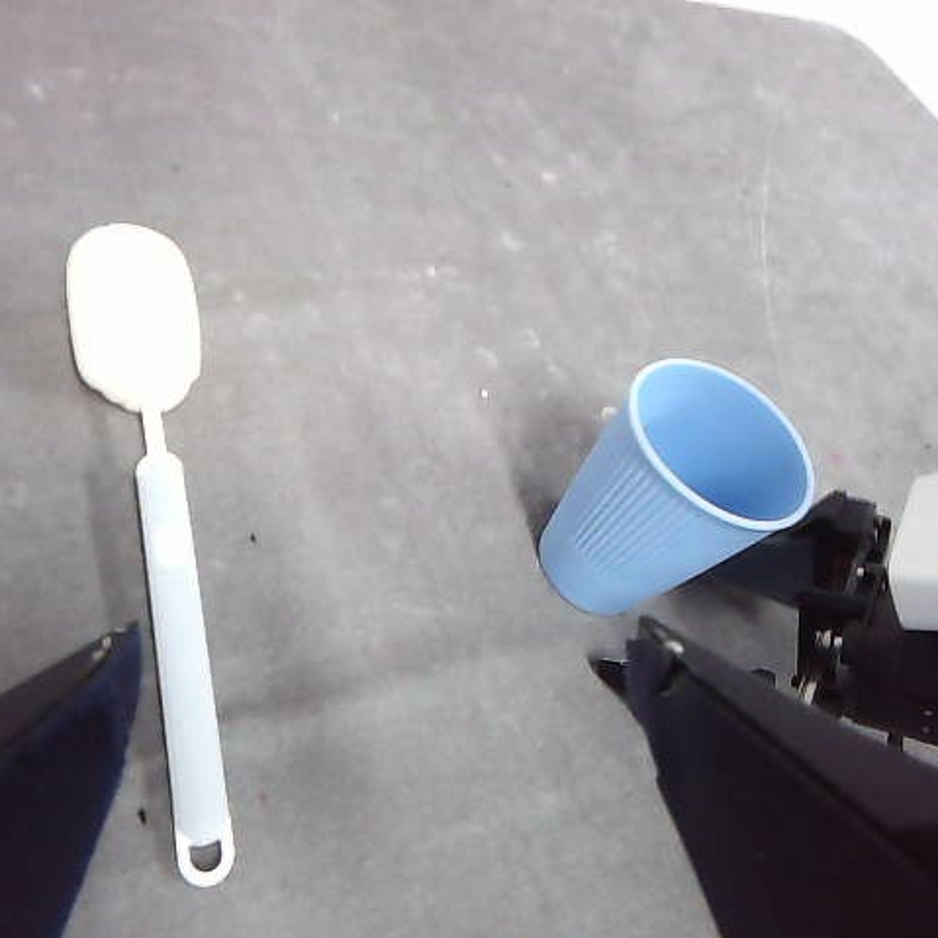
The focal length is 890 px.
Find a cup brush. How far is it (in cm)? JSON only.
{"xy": [167, 568], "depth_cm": 34.8}
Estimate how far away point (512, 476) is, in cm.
45.4
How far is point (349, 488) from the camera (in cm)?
41.7
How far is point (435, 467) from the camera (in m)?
0.442
